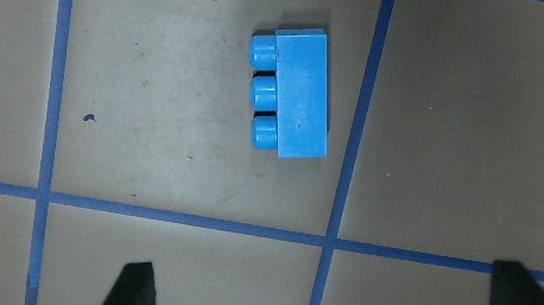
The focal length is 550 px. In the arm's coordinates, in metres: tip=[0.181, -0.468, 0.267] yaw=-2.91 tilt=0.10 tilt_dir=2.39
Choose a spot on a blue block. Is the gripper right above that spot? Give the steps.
Blue block: pixel (289, 97)
Spot straight below the gripper: (283, 85)
Error right in the image ≈ 0.004 m
Error up in the image ≈ -0.010 m
Image right, in the arm's axes = (cos(yaw), sin(yaw)) = (cos(-2.91), sin(-2.91)) = (-0.973, -0.230)
Image up, in the arm's axes = (-sin(yaw), cos(yaw)) = (0.230, -0.973)
Move = error right × image right + error up × image up = 0.004 × (-0.973, -0.230) + (-0.010) × (0.230, -0.973) = (-0.006, 0.009) m
Target = tip + move = (0.181, -0.468) + (-0.006, 0.009) = (0.175, -0.459) m
Length of the move = √((-0.006)² + 0.009²) = 0.011 m
Lined up (within 0.02 m)? 0.011 < 0.02, so yes
